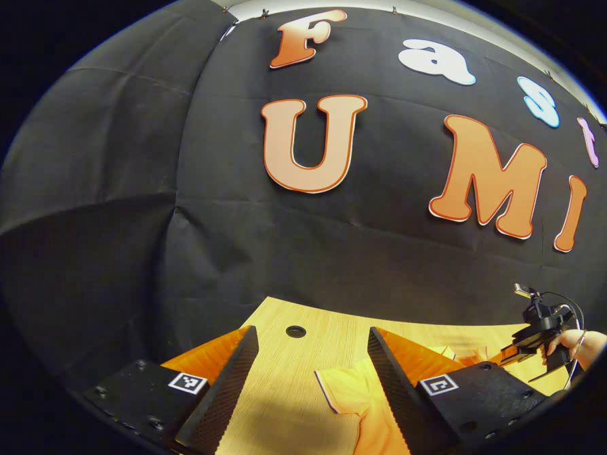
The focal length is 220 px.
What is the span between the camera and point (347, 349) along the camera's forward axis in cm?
44.0

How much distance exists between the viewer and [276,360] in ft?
1.27

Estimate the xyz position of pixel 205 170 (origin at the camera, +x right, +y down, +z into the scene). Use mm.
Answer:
(-295, -195, 587)

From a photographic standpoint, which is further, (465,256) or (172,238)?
(172,238)

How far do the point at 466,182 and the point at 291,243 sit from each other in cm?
50.9

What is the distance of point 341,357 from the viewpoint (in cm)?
41.1

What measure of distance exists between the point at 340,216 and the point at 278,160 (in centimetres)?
23.7

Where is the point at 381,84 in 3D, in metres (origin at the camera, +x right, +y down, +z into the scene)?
(0.188, -0.419, 0.410)

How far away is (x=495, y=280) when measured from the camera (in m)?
0.46

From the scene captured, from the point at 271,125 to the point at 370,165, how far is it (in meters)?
0.29

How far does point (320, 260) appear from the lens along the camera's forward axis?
599 millimetres

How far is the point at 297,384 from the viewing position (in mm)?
320

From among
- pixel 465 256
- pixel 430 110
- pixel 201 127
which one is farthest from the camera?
pixel 201 127

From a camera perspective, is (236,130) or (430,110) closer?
(430,110)

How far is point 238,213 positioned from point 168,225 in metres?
0.25

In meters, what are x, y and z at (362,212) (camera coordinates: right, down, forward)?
(0.146, -0.042, 0.528)

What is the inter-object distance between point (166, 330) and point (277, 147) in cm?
81.4

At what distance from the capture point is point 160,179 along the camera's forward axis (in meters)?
0.54

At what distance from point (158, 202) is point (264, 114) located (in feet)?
1.41

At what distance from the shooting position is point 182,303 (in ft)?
2.09

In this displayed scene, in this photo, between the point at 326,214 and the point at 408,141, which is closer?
the point at 408,141

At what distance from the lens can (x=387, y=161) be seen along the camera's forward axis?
470 millimetres

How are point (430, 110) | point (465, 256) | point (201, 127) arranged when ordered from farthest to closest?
point (201, 127), point (465, 256), point (430, 110)
